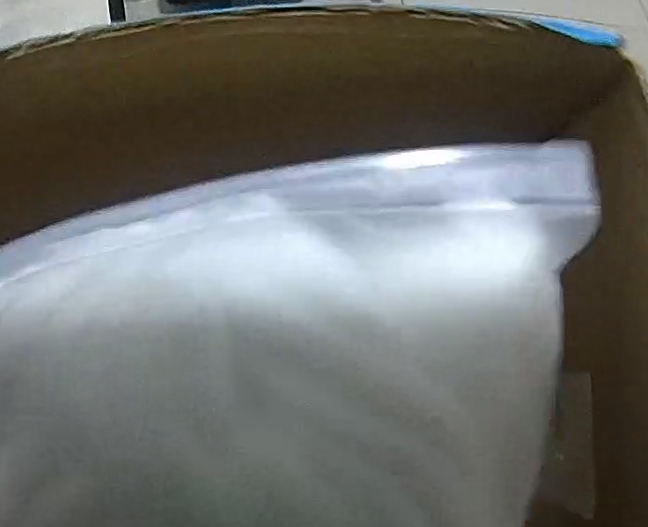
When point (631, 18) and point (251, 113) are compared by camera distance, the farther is point (631, 18).
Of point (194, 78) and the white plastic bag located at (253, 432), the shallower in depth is the white plastic bag located at (253, 432).
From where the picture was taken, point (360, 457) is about 7.1 cm away.
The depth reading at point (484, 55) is 8.7 cm.
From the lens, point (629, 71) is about 8.2 cm away.
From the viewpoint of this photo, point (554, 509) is 11.2 cm away.
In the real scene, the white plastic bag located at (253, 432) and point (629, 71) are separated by 8.3 cm, point to point.
